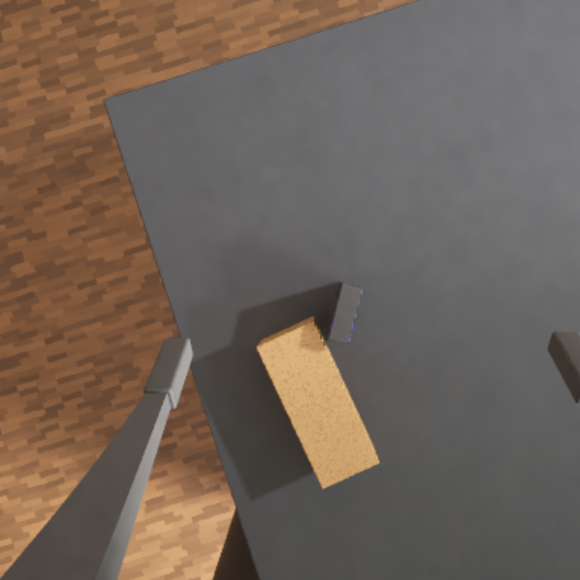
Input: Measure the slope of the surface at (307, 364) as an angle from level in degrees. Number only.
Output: 0
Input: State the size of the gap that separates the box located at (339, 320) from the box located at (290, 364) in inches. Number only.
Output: 0.2
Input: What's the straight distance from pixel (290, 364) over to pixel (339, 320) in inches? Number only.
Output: 2.7
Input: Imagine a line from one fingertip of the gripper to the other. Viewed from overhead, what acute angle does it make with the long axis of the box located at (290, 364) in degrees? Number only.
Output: 66
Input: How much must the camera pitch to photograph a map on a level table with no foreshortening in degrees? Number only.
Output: 3
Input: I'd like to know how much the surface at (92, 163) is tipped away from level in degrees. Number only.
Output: 0
